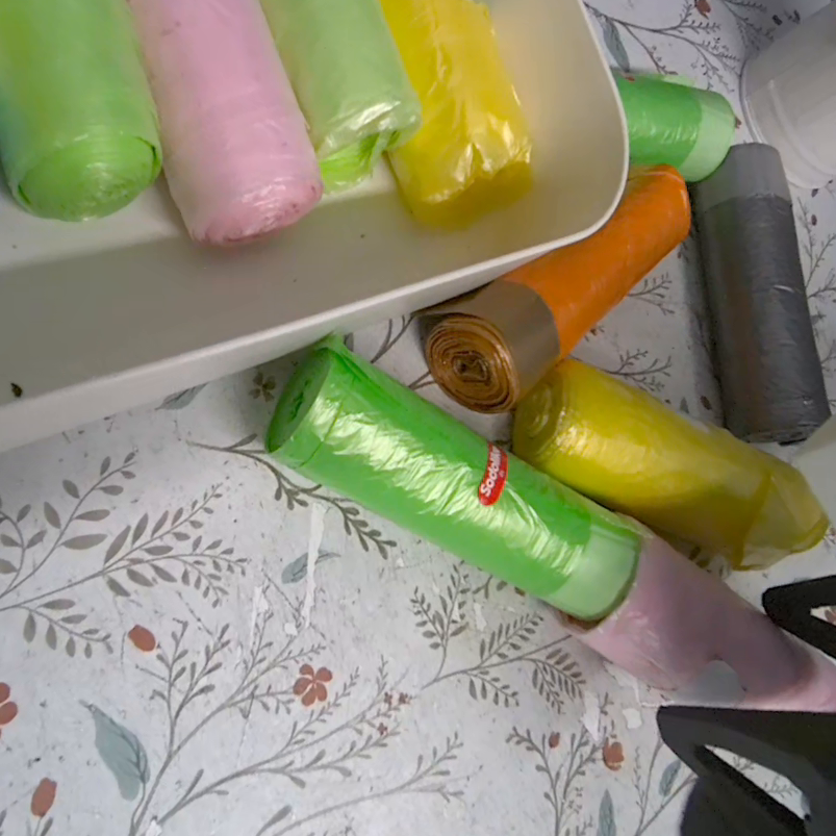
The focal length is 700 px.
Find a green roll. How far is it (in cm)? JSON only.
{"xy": [360, 434], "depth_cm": 22.9}
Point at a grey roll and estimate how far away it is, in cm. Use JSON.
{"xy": [749, 248], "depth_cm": 35.8}
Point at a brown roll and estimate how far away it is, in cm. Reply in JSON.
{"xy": [499, 334], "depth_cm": 25.9}
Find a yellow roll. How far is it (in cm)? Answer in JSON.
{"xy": [616, 442], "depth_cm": 27.7}
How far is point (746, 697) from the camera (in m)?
0.273
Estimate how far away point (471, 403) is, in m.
0.287
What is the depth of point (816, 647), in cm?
27.7
